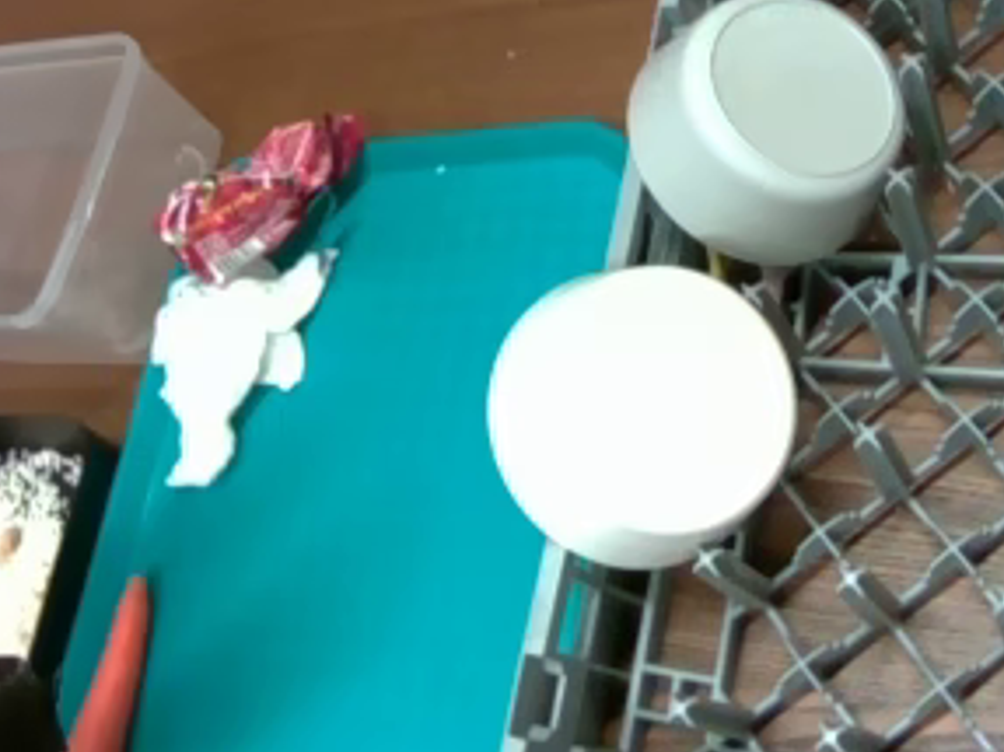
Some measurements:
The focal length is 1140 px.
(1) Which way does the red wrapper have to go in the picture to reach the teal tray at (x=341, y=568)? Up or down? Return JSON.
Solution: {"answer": "down"}
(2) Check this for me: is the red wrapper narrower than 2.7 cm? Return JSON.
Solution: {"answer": false}
